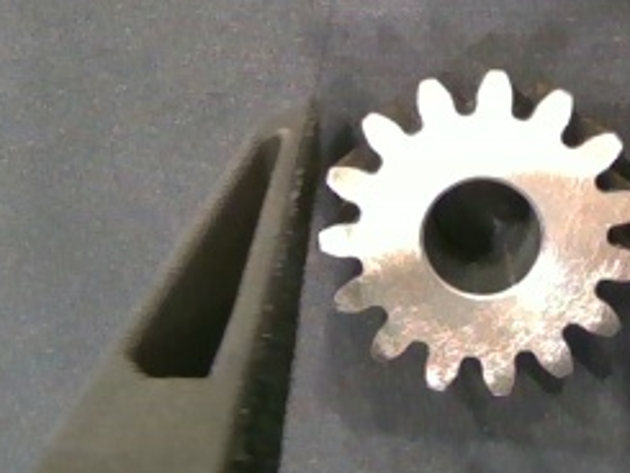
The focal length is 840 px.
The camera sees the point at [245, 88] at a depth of 13.3 cm.
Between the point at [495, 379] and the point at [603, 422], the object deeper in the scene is the point at [603, 422].
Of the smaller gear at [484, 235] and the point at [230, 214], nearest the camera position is the point at [230, 214].
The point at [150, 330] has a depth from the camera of 8.6 cm.
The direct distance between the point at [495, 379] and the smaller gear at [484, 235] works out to 2.8 cm.
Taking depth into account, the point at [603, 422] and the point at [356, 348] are 4.2 cm apart.
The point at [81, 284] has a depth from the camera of 14.4 cm.
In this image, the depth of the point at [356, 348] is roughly 13.9 cm.
